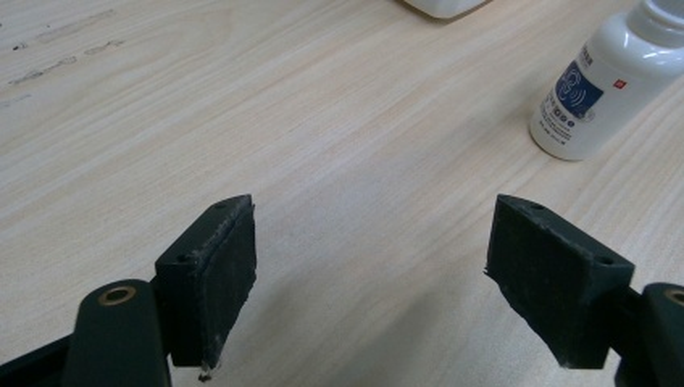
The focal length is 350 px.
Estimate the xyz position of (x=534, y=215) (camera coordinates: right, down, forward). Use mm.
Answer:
(45, 5, 81)

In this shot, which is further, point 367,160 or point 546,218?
point 367,160

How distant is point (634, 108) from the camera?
4.86 inches

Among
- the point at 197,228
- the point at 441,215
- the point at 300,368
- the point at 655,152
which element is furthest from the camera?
the point at 655,152

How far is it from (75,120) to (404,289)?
15.7cm

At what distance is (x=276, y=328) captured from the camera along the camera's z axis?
0.116 meters

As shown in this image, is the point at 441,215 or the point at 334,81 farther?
the point at 334,81

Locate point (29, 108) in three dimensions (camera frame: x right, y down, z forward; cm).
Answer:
(-13.8, -3.8, 15.4)

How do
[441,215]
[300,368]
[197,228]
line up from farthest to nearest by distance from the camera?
[441,215] → [300,368] → [197,228]

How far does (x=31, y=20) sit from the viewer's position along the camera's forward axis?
183mm

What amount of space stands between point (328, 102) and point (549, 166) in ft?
0.338

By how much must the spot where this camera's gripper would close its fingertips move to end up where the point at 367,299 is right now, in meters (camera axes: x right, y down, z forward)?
(-0.001, 0.029, 0.008)

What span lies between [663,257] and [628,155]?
1.92 inches

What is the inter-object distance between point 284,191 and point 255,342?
0.057m

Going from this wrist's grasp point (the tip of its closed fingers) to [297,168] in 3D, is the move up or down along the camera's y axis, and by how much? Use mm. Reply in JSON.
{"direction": "up", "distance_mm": 18}

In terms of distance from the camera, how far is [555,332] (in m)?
0.073

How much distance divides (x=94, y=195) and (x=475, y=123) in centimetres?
16.4

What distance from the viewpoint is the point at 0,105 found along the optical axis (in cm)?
15.4

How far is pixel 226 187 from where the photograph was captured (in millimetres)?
140

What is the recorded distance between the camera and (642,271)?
0.432 ft

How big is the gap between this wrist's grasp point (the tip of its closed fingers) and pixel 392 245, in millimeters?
24

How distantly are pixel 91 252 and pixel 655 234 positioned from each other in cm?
21.7

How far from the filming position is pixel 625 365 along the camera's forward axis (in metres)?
0.064

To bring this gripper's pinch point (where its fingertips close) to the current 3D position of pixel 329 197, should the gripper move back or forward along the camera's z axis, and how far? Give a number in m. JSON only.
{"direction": "forward", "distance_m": 0.027}

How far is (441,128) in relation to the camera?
16.0cm

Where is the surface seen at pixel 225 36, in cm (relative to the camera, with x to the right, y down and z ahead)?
(-6.2, -8.3, 18.4)

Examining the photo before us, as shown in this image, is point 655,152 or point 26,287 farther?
point 655,152
